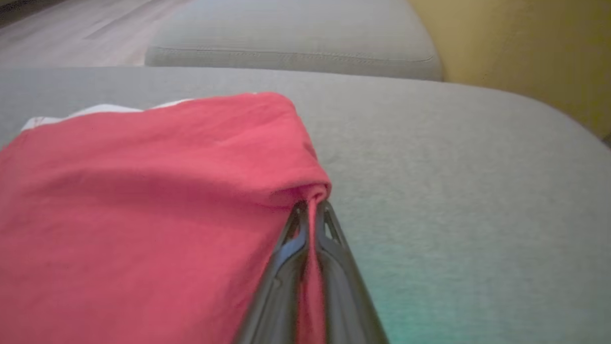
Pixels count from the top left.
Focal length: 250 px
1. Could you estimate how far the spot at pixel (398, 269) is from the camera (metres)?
Somewhere near 0.125 metres.
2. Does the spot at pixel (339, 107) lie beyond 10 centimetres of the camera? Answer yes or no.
Yes
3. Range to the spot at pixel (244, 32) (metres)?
Depth: 0.457 metres.
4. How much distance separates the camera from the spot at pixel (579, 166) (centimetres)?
Approximately 19.7 centimetres.
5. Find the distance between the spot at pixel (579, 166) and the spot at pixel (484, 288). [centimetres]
Best guess: 17.4 centimetres.
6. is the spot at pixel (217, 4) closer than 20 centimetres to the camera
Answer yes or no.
No
